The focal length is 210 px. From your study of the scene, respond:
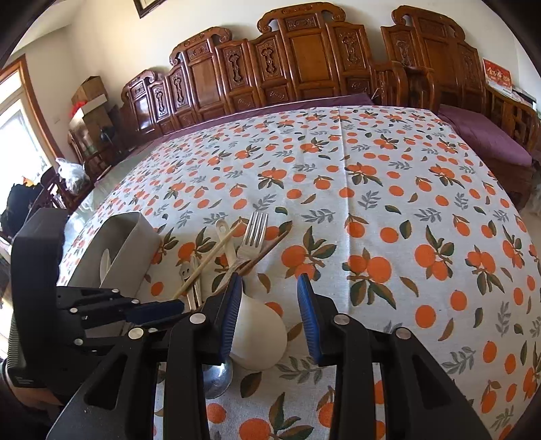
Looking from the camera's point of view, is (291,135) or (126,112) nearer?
(291,135)

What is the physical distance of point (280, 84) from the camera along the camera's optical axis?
1.017m

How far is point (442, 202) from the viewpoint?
7.73 inches

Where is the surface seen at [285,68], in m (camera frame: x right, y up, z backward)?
(0.096, 0.929, -0.949)

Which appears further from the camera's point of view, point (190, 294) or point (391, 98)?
point (391, 98)

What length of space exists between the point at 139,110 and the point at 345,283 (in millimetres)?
2038

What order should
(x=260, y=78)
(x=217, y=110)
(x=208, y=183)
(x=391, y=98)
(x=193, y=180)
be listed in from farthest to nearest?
(x=217, y=110) → (x=260, y=78) → (x=391, y=98) → (x=193, y=180) → (x=208, y=183)

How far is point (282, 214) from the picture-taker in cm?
25.4

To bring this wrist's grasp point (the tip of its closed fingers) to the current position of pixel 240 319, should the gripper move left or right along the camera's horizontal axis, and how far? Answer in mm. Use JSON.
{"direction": "left", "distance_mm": 24}

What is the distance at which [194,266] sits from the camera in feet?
0.763

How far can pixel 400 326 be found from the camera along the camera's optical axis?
13.2 cm

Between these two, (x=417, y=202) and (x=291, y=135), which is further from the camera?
(x=291, y=135)

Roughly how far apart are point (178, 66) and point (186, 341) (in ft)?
5.591

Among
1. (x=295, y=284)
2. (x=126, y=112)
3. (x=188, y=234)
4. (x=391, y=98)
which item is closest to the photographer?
(x=295, y=284)

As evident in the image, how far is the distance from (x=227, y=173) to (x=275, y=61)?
1055 mm

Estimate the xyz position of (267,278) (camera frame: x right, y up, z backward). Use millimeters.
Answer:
(-2, -48, -200)

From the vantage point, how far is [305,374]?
0.129 m

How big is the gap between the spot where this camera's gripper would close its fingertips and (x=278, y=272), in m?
0.072

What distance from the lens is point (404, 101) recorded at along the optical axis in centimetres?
47.7

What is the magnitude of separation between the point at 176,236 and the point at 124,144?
1.988 m

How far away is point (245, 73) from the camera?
1023 millimetres

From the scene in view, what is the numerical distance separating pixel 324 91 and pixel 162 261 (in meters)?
1.183

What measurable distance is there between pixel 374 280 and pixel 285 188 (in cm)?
17.5

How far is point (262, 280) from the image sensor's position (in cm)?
19.9

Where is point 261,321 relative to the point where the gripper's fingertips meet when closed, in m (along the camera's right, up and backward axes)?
(-0.007, -0.035, -0.020)

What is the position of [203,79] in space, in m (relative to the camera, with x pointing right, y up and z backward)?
(-0.454, 1.019, -1.107)

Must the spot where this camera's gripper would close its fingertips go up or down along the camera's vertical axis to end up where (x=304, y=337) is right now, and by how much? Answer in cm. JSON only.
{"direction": "down", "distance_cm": 5.2}
